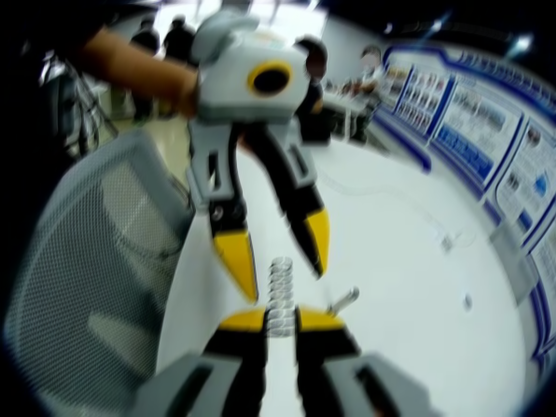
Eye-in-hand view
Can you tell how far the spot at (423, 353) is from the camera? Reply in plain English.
Somewhere near 0.181 m.
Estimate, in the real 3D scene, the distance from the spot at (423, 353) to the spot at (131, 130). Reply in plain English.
About 0.529 m apart.
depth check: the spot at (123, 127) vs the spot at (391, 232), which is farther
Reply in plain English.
That would be the spot at (123, 127).
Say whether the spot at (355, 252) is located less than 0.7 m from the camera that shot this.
yes
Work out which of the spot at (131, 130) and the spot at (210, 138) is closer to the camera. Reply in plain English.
Should be the spot at (210, 138).
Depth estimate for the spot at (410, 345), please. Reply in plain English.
Somewhere near 0.193 m.
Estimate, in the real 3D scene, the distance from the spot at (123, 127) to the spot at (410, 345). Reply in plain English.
About 3.834 m.
